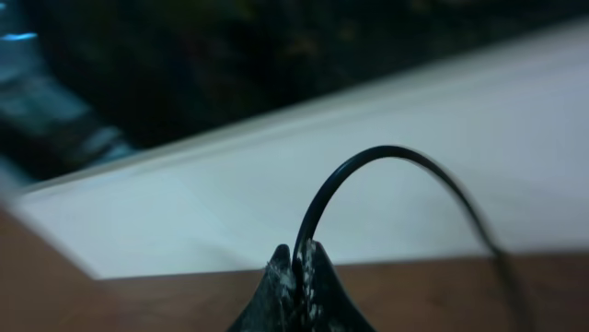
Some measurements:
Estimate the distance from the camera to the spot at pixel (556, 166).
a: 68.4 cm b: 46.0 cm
b
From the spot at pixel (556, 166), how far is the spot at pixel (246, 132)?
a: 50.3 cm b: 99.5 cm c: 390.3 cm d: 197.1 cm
a
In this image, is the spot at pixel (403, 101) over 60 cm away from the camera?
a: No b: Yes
a
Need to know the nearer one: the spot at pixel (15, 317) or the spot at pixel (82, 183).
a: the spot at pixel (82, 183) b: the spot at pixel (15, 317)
a
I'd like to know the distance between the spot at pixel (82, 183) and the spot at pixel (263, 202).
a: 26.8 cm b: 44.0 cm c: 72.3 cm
b
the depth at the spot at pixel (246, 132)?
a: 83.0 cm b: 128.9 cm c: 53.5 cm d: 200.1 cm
c
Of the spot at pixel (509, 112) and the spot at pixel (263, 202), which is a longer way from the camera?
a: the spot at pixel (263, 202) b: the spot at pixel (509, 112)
a
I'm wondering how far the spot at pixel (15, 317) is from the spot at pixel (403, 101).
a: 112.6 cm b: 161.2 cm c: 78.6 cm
a
